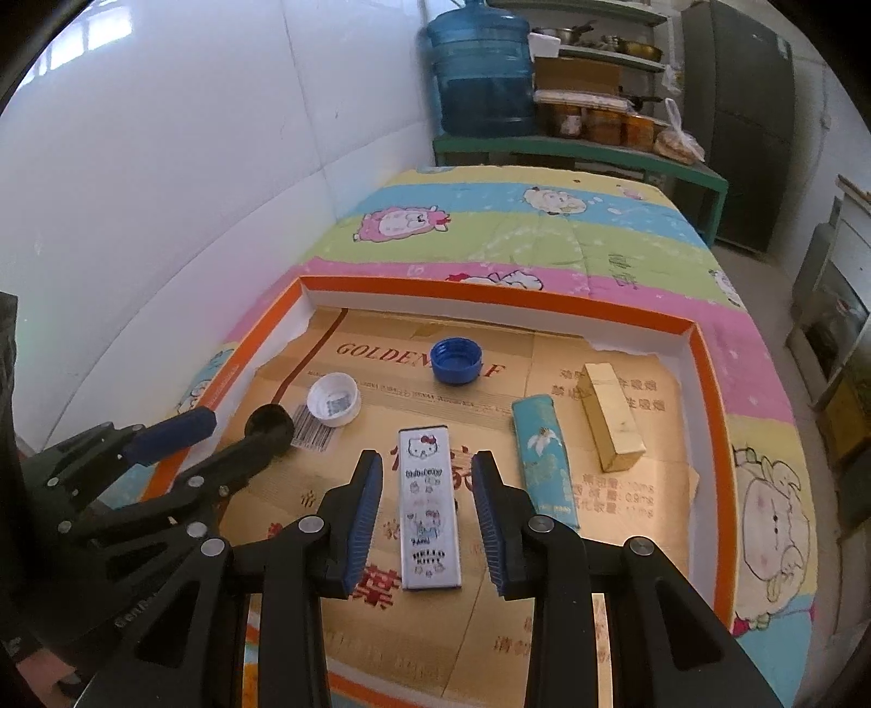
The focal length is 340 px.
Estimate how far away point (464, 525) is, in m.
0.142
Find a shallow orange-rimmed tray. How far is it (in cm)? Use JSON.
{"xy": [702, 348], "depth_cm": 15.5}
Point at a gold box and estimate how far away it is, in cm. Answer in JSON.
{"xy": [610, 416], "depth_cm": 14.9}
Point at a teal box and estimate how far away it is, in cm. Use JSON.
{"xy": [544, 463], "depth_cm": 14.4}
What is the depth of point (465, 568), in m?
0.130
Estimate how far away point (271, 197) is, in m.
0.307
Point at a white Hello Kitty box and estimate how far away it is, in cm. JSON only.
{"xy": [429, 507], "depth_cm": 13.9}
